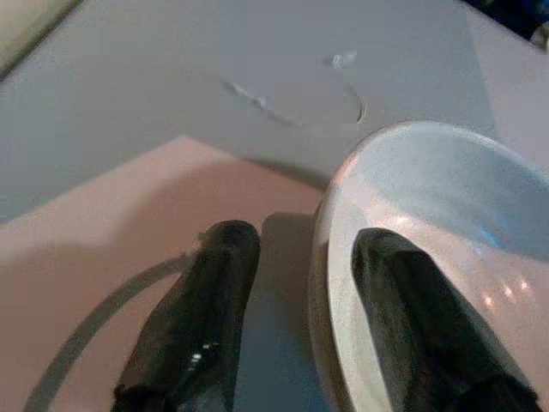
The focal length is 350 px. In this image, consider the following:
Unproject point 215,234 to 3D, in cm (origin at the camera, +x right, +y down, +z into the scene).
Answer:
(-1.5, 0.7, 8.6)

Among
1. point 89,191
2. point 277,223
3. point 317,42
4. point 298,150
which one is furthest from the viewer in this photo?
point 317,42

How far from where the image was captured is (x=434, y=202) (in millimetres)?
170

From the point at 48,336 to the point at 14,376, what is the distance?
12mm

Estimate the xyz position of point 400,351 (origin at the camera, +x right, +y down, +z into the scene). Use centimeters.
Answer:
(2.5, 2.9, 7.0)

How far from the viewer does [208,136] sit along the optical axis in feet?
0.568

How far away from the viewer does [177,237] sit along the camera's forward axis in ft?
0.459

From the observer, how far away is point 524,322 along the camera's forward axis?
16.4 centimetres

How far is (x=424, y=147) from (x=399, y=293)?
0.319 feet

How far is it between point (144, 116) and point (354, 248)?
0.120 m

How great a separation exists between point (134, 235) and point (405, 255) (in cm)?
10.1

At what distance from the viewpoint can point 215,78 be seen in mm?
194

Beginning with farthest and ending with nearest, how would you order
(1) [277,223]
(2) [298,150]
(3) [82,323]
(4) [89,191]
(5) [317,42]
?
(5) [317,42] > (2) [298,150] > (1) [277,223] > (4) [89,191] > (3) [82,323]

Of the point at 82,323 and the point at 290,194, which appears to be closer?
the point at 82,323

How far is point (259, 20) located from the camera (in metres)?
0.236

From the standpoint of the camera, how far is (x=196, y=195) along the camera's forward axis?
0.154 meters

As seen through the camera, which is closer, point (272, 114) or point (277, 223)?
point (277, 223)

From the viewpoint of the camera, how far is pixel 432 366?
0.060m

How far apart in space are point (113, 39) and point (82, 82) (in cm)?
3.6

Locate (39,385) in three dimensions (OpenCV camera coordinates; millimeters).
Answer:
(-70, 53, 103)

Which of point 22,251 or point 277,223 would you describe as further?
point 277,223

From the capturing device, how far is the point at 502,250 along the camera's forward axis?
17.4 cm

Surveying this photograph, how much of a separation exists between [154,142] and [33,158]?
0.047 meters
